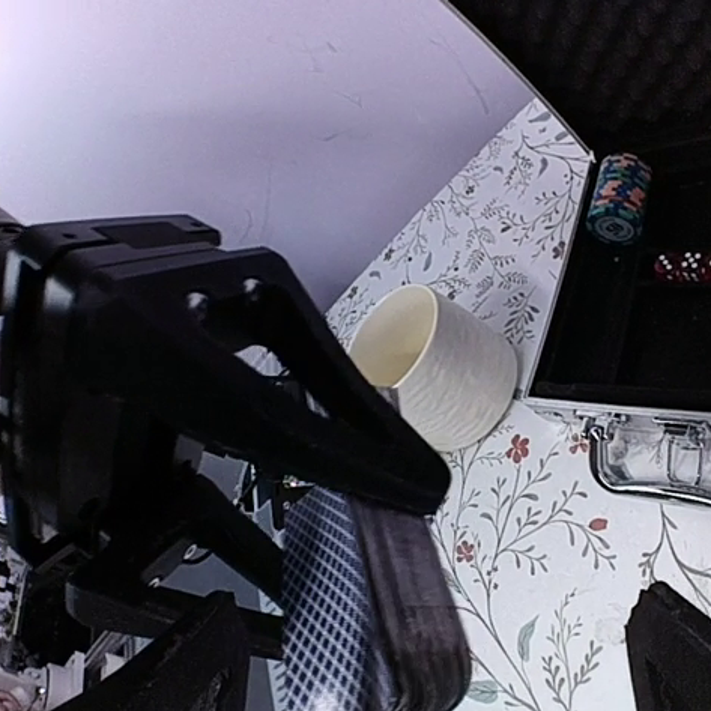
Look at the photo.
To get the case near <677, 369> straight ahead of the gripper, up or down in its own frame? Down.
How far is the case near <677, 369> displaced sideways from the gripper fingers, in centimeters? Right: 14 centimeters.
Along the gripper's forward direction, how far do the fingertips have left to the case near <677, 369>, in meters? 0.17 meters.
